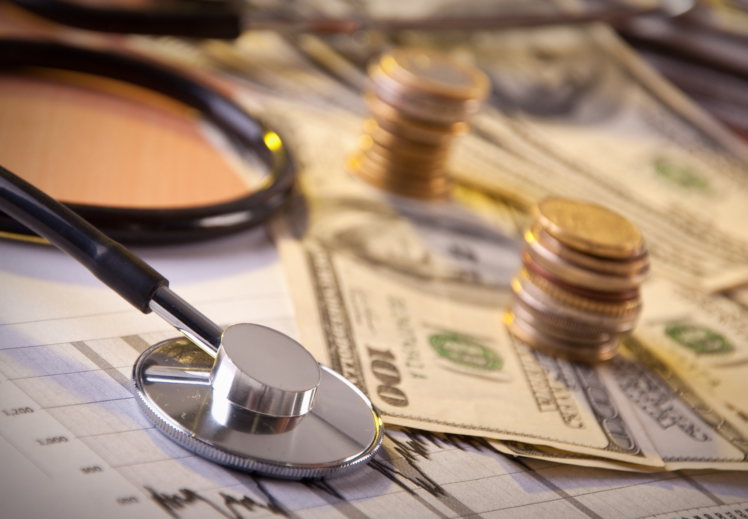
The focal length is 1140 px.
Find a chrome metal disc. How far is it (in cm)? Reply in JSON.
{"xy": [249, 430], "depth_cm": 19.3}
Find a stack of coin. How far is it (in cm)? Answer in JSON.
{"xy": [579, 281], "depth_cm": 23.9}
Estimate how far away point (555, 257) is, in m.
0.24
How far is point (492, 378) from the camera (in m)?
0.23
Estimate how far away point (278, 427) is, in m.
0.20
